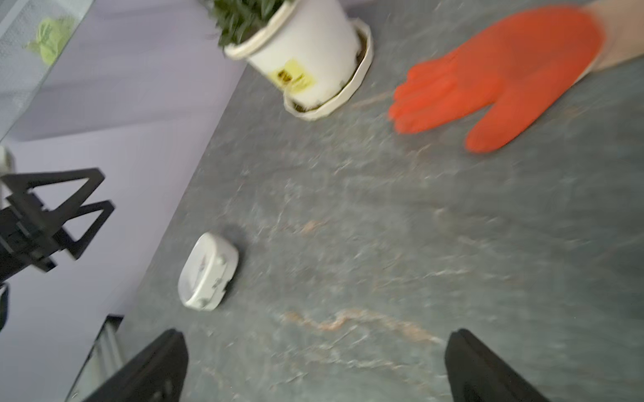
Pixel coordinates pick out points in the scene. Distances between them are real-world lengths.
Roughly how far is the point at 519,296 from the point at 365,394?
143 millimetres

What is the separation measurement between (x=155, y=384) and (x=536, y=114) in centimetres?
29.3

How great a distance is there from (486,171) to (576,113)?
7.3cm

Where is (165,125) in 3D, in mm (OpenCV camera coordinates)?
(-358, -162, 620)

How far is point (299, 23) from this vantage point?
32.3 centimetres

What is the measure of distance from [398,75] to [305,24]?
0.130 meters

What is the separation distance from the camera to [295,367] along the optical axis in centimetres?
29.9

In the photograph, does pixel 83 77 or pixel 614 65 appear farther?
pixel 83 77

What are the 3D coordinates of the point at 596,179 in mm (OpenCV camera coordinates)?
(194, -15, 204)

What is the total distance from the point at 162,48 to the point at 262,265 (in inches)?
20.53

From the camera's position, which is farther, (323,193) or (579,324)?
(323,193)

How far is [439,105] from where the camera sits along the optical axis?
0.284 m

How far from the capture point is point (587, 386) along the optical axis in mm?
175

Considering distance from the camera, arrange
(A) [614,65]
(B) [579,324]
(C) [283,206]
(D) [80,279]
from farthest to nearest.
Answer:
1. (D) [80,279]
2. (C) [283,206]
3. (A) [614,65]
4. (B) [579,324]

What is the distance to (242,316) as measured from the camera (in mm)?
373

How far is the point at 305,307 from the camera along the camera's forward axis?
1.039 ft

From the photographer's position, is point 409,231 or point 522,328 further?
point 409,231

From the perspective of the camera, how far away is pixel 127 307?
2.074ft

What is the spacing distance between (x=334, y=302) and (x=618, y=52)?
308 mm

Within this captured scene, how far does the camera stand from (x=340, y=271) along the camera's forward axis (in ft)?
1.004

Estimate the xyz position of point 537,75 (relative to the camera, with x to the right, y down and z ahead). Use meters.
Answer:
(0.180, -0.098, 0.235)

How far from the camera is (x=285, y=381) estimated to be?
0.983 feet

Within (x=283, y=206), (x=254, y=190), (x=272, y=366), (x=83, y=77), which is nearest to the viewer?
(x=272, y=366)
